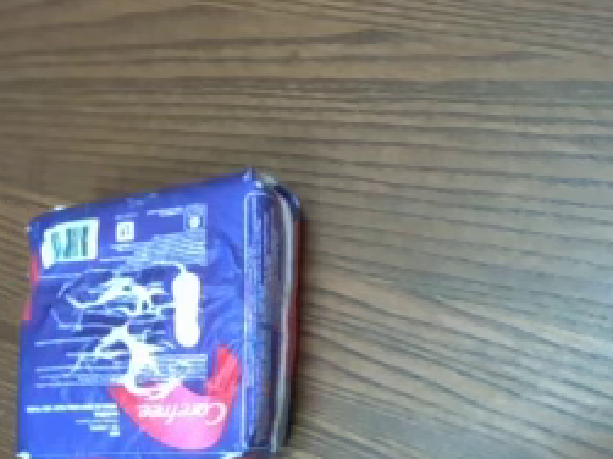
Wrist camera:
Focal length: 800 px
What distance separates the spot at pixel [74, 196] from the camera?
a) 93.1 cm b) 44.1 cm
b
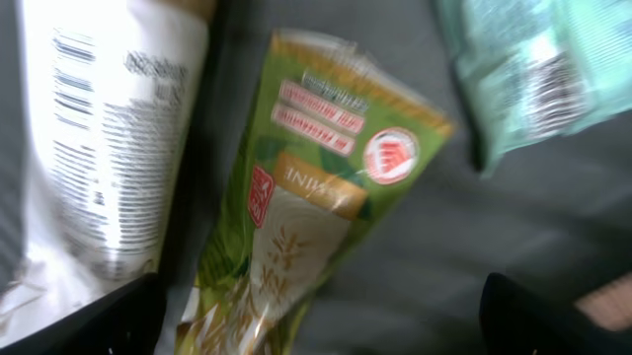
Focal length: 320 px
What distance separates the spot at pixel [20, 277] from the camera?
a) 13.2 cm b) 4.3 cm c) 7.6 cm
a
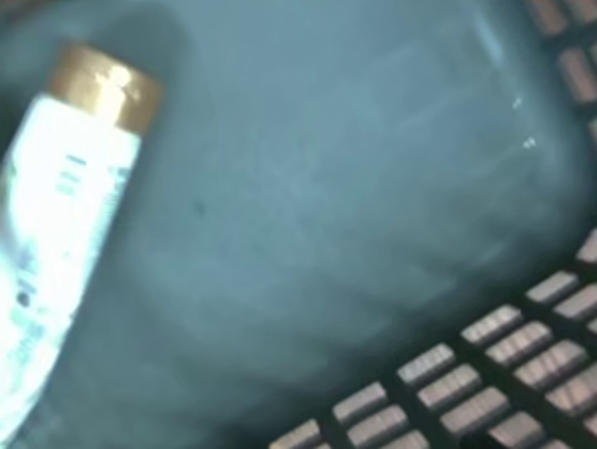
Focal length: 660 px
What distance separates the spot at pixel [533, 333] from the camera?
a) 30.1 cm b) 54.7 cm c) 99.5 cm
a
